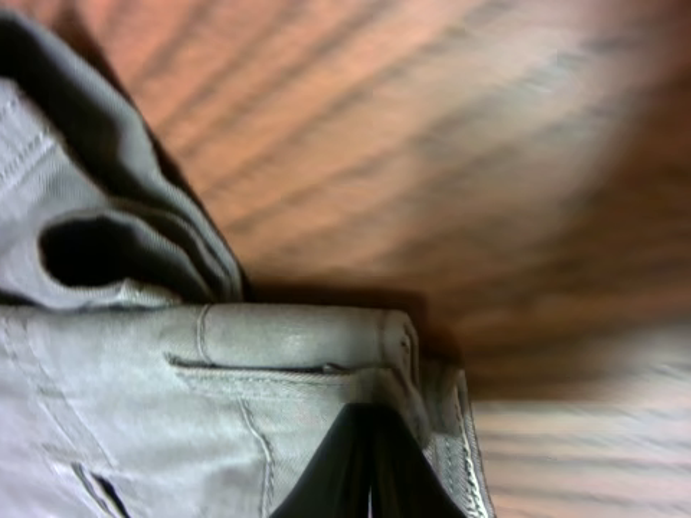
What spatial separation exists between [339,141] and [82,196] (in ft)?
0.216

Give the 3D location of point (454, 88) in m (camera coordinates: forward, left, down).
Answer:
(0.066, -0.016, -0.025)

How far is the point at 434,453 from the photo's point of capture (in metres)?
0.096

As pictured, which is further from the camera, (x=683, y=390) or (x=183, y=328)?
(x=183, y=328)

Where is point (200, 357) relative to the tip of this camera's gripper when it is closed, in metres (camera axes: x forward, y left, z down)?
(0.009, 0.036, -0.013)

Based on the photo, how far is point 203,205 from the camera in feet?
0.332

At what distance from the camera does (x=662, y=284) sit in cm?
6.4

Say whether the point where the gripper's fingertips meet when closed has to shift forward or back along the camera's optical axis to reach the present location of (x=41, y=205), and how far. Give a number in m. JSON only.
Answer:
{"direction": "forward", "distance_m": 0.021}

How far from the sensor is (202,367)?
0.344ft

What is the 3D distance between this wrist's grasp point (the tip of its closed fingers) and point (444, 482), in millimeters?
22

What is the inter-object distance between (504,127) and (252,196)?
51mm

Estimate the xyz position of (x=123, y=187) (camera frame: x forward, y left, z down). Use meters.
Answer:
(0.107, 0.050, -0.016)

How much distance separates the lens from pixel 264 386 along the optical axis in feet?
0.324

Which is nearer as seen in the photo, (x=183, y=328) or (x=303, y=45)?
(x=303, y=45)

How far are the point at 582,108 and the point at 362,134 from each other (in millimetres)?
33

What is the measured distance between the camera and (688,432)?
7.2cm

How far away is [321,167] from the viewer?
0.273 feet

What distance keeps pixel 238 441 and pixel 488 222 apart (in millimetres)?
79

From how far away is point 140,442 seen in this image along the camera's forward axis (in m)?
0.132

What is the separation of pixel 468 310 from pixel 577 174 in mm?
30

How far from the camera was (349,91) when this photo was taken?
74 millimetres

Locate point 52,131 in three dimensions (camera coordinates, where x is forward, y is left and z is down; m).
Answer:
(0.105, 0.064, -0.028)

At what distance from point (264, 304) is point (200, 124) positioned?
0.038 meters

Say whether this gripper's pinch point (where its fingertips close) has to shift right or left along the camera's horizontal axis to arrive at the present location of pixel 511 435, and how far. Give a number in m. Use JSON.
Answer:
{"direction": "right", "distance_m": 0.028}
